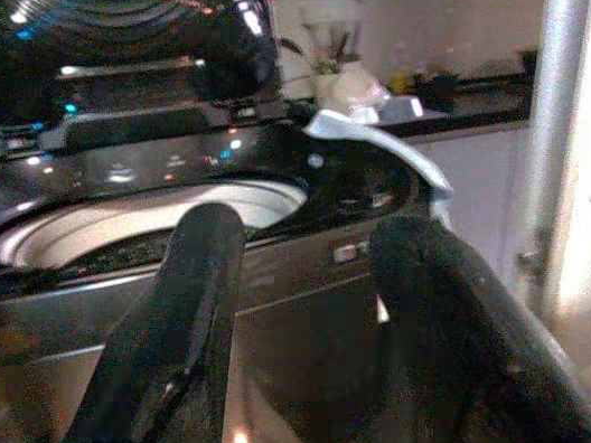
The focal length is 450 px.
The camera sees the pale blue strip at (384, 140) at a depth of 19 inches.
distance from the spot at pixel (553, 352) to the pale blue strip at (384, 140) is roughly 17 inches
Along the camera's viewing axis, the spot at pixel (113, 218) is 29 inches out.
The actual distance between the spot at pixel (364, 189) and the spot at pixel (17, 223) is close to 19 inches.
In camera coordinates, the spot at pixel (105, 318) has a depth of 13 inches.
The picture puts the spot at pixel (17, 223) at a depth of 24 inches.
From the lens, the spot at pixel (15, 233) is about 23 inches away.
